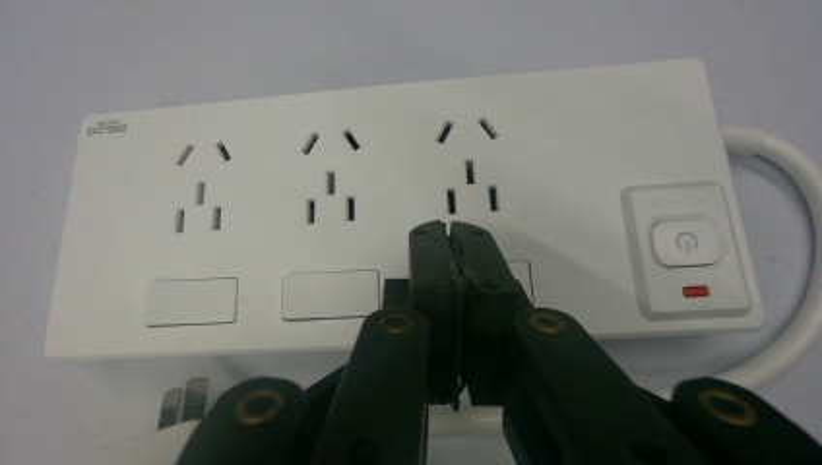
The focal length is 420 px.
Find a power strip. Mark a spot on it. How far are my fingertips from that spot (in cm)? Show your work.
Where the fingertips would meet: at (443, 256), depth ~ 11.2 cm
Power strip: at (388, 194), depth ~ 13.2 cm
Forward = object depth - fingertip depth = 13.2 - 11.2 = 2.0 cm
Right of the fingertips ~ -1.6 cm
Down from the fingertips ~ -1.8 cm
Total distance = sqrt(forward**2 + right**2 + down**2) = sqrt(2.0**2 + (-1.6)**2 + (-1.8)**2) = 3.1 cm
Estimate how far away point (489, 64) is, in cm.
16.9
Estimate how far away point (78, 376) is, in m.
0.154
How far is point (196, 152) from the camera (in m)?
0.143
